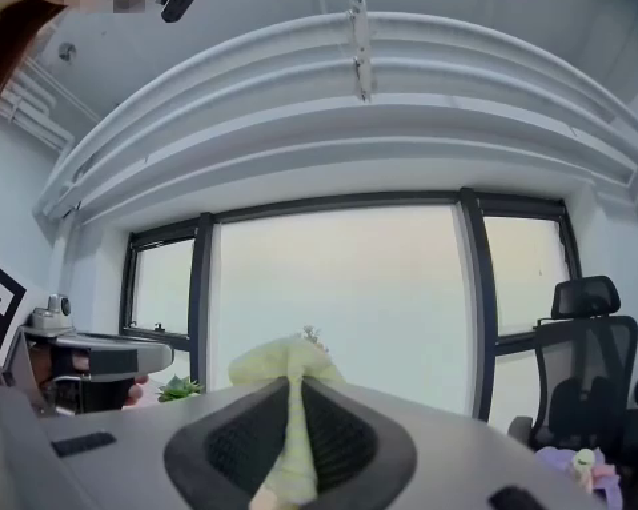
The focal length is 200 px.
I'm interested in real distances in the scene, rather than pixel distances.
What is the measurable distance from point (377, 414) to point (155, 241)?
1896mm

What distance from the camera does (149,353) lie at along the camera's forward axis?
12.7 cm

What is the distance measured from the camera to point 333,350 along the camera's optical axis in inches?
40.19

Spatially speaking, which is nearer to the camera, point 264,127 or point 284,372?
point 284,372

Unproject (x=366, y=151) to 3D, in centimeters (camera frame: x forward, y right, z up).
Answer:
(93.1, 23.6, 50.4)

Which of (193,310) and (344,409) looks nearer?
(344,409)

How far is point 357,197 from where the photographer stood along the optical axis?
119.6 centimetres

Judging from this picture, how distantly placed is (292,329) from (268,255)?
0.488m

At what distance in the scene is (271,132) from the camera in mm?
994

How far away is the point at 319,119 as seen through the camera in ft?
3.074

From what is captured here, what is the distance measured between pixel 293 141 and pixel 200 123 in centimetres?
48.5

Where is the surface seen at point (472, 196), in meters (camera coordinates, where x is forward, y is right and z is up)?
(1.070, 0.927, 0.372)

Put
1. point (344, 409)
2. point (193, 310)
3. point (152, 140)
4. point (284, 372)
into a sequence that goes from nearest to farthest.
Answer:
point (344, 409) → point (284, 372) → point (152, 140) → point (193, 310)

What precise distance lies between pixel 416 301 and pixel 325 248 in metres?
0.597

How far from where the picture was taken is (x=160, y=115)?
721mm

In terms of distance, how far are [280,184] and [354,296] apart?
74.1cm

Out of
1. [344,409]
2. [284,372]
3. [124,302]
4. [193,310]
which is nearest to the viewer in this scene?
[344,409]

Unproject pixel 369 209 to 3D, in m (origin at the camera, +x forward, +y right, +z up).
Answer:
(1.234, 0.313, 0.281)

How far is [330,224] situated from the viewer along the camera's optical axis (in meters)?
1.241

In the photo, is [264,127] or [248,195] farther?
[248,195]

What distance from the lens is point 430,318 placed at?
100.1cm

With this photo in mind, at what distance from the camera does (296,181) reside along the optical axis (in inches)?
41.72

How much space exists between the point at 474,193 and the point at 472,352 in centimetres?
92.0
